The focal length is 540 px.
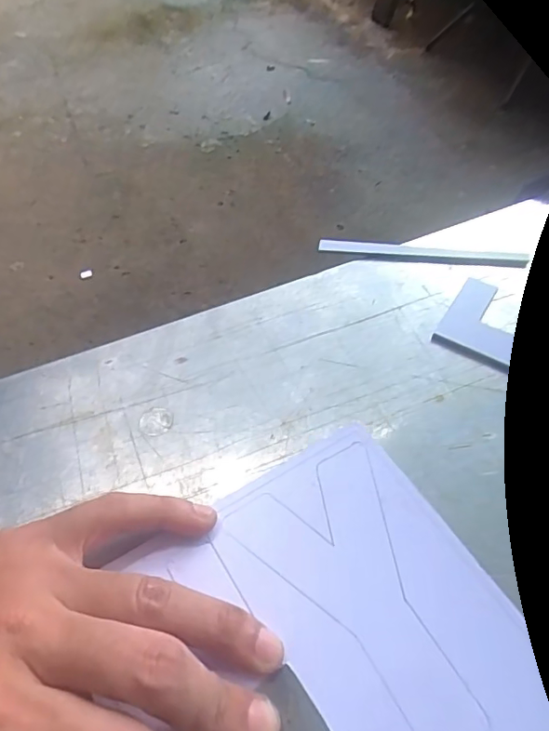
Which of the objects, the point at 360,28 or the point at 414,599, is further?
the point at 360,28

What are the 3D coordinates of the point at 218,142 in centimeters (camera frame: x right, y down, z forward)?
(-18.3, -72.3, 173.7)

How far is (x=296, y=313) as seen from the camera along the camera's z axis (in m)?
0.29

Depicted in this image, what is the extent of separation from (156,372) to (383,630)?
0.15 metres

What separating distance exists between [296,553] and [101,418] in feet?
0.37

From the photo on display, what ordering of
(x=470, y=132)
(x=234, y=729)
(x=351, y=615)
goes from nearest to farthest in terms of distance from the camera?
(x=234, y=729) < (x=351, y=615) < (x=470, y=132)

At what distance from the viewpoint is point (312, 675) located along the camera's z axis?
0.19 metres

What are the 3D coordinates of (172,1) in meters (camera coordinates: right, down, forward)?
(-0.453, -1.618, 2.377)

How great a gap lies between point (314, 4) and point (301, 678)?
2.65 m

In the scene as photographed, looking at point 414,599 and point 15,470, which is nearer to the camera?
point 414,599

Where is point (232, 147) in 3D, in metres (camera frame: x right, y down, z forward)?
(-0.137, -0.706, 1.731)

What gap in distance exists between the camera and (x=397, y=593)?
20.2 centimetres

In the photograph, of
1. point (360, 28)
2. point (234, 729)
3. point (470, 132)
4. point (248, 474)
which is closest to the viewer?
point (234, 729)

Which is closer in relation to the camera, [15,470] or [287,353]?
[15,470]

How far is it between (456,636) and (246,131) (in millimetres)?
1838

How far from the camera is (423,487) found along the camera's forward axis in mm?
228

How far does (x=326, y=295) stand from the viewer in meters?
0.30

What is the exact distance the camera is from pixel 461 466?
9.19 inches

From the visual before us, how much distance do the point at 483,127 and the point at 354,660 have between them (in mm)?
1747

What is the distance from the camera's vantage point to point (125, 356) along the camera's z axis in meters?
0.28

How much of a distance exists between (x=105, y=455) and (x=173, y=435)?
3.2 cm

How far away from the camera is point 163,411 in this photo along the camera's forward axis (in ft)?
0.84

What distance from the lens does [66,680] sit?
15.3 centimetres
